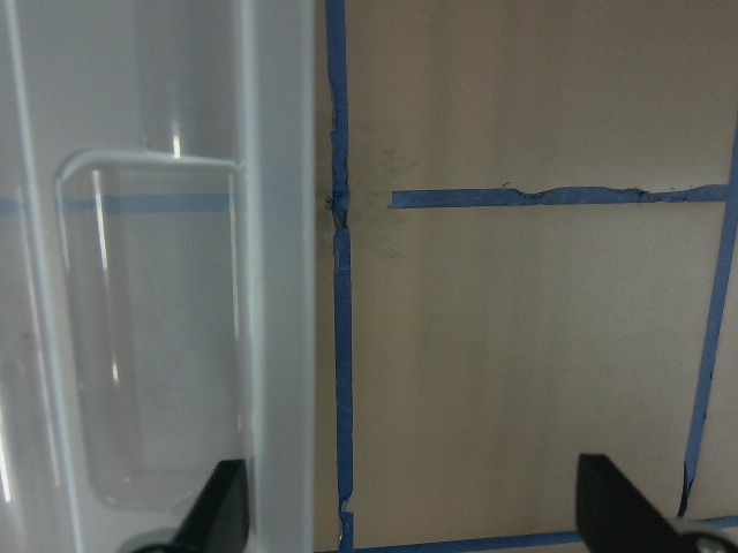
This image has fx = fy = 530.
Input: From this vantage point, how far off is the spot at (89, 197)? Measure in inches.
Output: 11.3 inches
Input: What distance separates the spot at (524, 332) from the camera? Measure in inches.
Output: 13.2 inches
Input: Give the depth of the spot at (482, 502) relative to the camera. Measure in inches.
Output: 14.3 inches
Input: How do the spot at (50, 146) and the spot at (623, 340) compare, which is closer to the camera?
Output: the spot at (50, 146)
Input: From this vantage point, how far off is the spot at (552, 35)? Measure in inches.
Output: 11.5 inches
